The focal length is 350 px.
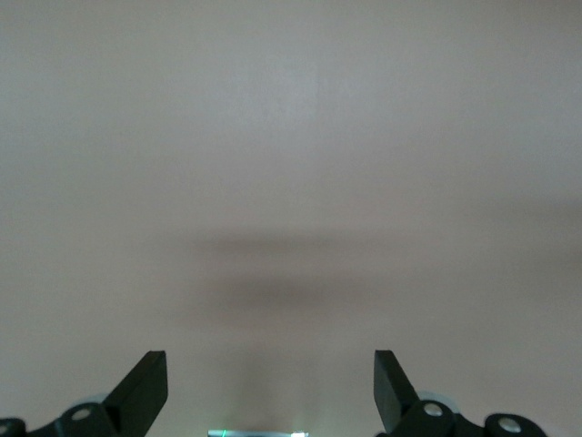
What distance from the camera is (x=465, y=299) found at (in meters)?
0.63

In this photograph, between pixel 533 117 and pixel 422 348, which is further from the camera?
pixel 422 348

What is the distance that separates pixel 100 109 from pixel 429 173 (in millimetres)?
546

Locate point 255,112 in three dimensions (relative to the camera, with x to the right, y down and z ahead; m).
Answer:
(-0.062, -0.176, 0.563)

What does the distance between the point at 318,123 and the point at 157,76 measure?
0.26 metres

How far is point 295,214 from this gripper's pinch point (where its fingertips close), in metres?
0.44

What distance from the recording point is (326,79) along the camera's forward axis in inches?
21.75

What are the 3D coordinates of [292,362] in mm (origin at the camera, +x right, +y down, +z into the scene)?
(-3, 262, 657)

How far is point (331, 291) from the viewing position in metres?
0.63

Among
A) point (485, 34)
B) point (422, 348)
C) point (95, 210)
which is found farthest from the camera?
point (422, 348)

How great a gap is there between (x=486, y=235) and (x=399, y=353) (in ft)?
0.87

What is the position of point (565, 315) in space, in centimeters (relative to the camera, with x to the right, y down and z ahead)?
(49.5, 17.0, 63.8)

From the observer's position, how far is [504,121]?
56.6 cm

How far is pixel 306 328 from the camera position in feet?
2.11

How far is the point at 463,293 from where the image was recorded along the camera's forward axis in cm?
62.9

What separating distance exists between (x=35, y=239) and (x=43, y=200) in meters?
0.07

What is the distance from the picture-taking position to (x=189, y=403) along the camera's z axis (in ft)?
2.22

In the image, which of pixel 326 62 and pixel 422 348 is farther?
pixel 422 348

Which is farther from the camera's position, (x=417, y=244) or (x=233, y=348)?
(x=233, y=348)

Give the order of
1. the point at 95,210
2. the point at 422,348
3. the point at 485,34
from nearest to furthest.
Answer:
the point at 485,34
the point at 95,210
the point at 422,348

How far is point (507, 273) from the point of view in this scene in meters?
0.62

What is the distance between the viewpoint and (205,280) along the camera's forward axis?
0.62m

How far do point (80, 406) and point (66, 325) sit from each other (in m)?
0.66

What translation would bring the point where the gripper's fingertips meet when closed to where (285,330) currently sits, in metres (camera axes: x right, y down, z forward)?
(-0.006, 0.134, 0.479)

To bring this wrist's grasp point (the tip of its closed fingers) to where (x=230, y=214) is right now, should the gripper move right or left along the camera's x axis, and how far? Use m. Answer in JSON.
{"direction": "left", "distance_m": 0.097}

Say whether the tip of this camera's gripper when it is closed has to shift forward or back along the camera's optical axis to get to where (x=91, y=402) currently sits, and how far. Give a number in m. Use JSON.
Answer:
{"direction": "back", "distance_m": 0.056}

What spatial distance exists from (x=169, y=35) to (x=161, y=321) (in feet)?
1.58
